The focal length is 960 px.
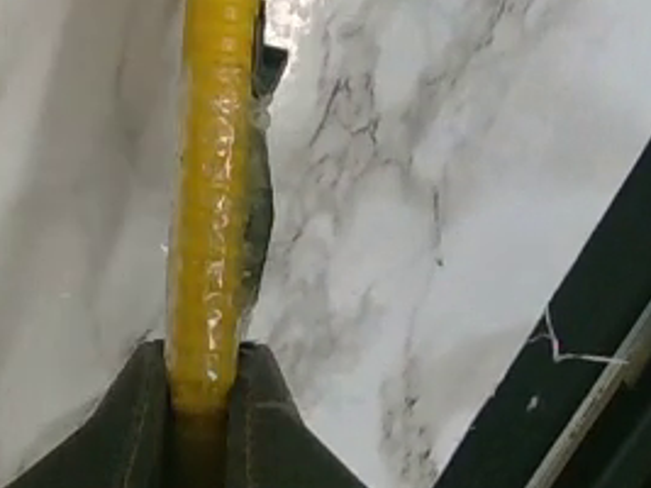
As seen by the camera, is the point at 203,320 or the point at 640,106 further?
the point at 640,106

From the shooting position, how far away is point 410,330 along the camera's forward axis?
0.203m

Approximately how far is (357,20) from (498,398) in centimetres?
9.4

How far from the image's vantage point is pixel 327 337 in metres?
0.200

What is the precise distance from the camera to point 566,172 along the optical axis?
0.639 ft

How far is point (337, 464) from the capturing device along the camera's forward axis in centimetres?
9.5

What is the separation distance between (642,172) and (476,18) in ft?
0.169

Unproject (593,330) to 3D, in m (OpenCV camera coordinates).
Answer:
(0.059, 0.019, 0.216)

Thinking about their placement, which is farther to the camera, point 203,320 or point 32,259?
point 32,259

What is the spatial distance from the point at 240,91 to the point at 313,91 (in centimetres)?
5.5

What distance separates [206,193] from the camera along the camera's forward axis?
0.396ft

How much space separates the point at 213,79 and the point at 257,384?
0.128 feet

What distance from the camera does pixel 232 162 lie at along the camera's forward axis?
0.121 meters

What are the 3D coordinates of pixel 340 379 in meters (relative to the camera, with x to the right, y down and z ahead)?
(0.003, 0.029, 0.205)

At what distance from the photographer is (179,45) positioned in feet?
0.543

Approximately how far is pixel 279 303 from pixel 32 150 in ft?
0.190

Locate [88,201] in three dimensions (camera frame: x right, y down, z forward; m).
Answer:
(-0.044, -0.008, 0.174)

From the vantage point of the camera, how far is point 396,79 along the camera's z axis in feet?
0.584

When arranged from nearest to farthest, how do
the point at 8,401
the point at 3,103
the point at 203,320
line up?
the point at 203,320, the point at 3,103, the point at 8,401

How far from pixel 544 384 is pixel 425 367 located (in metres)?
0.030

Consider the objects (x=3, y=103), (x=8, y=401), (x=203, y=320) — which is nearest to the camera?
(x=203, y=320)

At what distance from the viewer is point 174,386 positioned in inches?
4.73
